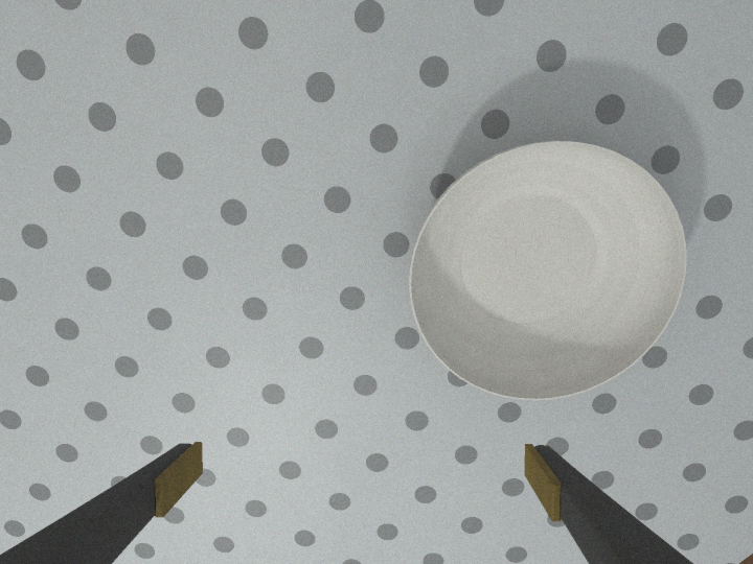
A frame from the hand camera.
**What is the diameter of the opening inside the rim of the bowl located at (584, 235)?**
~0.145 m.

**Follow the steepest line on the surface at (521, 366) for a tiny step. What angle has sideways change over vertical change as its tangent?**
~46°.

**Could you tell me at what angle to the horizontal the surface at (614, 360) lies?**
~78°.

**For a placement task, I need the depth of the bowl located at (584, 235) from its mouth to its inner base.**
~0.037 m.

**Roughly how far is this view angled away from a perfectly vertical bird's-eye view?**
~19°.

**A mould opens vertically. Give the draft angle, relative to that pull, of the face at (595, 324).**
~57°.

